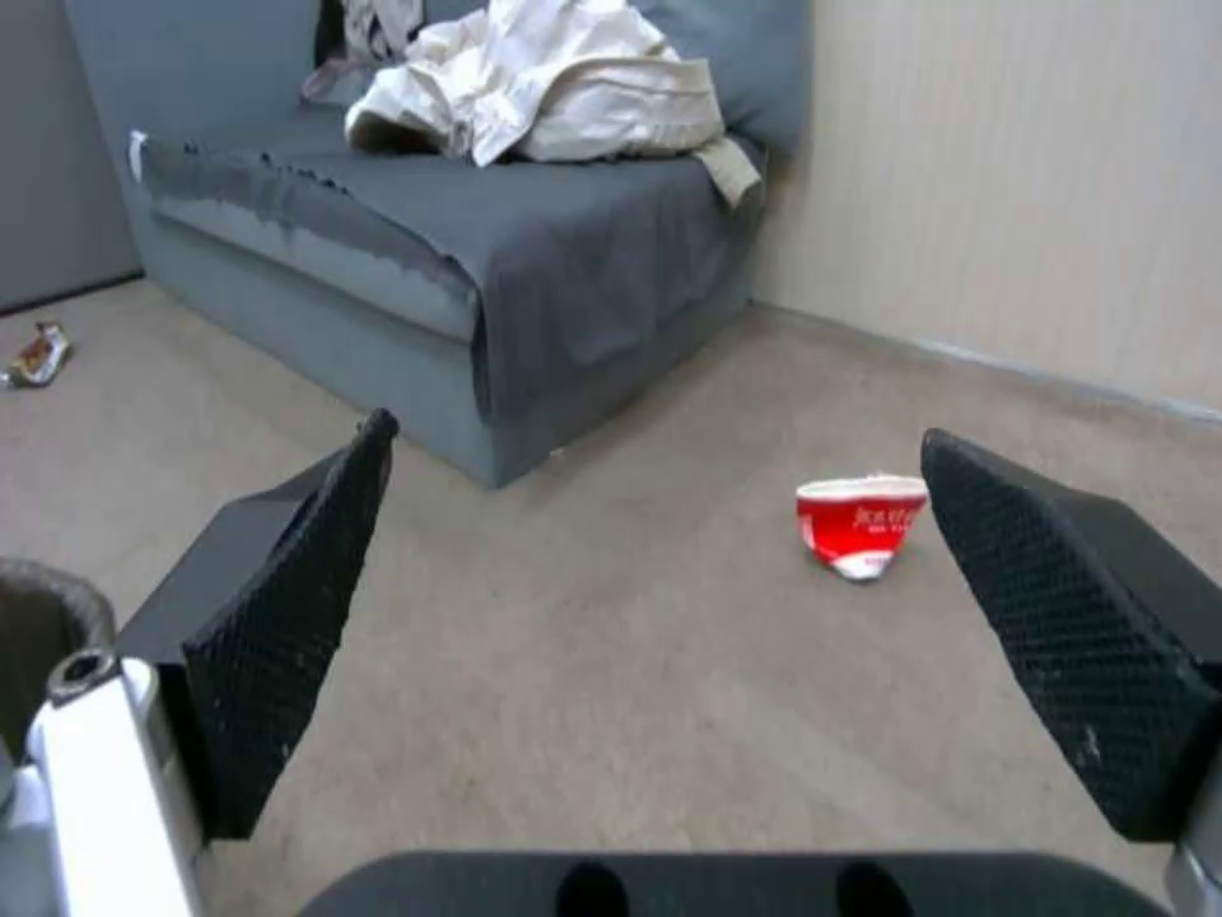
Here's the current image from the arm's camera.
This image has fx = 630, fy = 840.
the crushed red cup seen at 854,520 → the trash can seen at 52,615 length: 68.4 cm
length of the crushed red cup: 12.7 cm
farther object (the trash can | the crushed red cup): The crushed red cup
